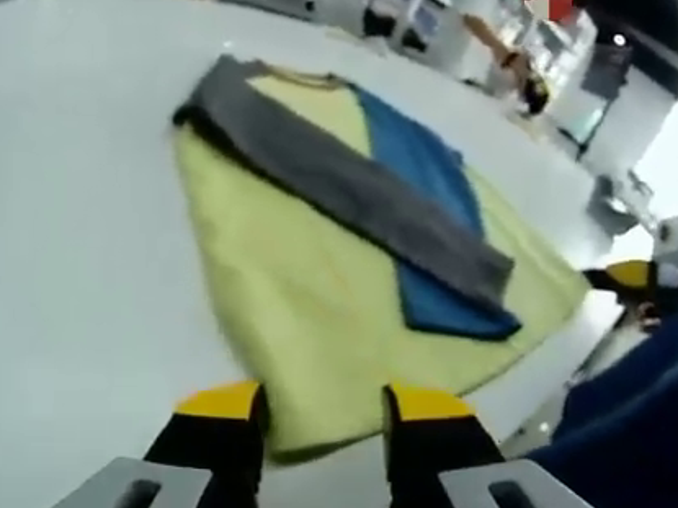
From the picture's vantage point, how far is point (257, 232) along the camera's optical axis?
18.7cm

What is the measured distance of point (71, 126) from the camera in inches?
7.31

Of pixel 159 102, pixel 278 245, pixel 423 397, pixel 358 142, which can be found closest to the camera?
pixel 423 397

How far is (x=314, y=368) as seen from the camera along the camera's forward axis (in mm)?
143

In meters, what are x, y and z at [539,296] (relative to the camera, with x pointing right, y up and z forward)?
(0.176, -0.039, 0.267)

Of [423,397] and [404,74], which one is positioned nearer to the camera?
[423,397]

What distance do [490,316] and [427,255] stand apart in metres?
0.060

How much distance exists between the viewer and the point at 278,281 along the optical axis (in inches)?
6.68

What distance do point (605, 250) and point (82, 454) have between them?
71.7 cm

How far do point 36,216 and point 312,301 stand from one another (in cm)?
15.5

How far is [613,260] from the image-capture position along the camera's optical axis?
1.614ft

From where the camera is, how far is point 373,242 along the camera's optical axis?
8.78 inches

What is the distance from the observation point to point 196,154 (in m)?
0.213

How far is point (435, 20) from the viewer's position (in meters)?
2.819

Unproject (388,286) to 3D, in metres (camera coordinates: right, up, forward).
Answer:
(0.028, -0.019, 0.200)

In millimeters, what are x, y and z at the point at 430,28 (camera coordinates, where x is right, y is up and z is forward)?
(948, 2236, 2870)

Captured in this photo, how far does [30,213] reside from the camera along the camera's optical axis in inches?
5.05

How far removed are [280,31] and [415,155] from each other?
57.7 centimetres

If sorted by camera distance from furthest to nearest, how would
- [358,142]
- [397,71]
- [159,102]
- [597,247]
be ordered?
[397,71] > [597,247] > [358,142] > [159,102]

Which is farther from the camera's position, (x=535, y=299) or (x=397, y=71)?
(x=397, y=71)

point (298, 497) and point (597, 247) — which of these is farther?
point (597, 247)

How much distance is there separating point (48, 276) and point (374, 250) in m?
0.184

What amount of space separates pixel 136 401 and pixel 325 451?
7.4 centimetres
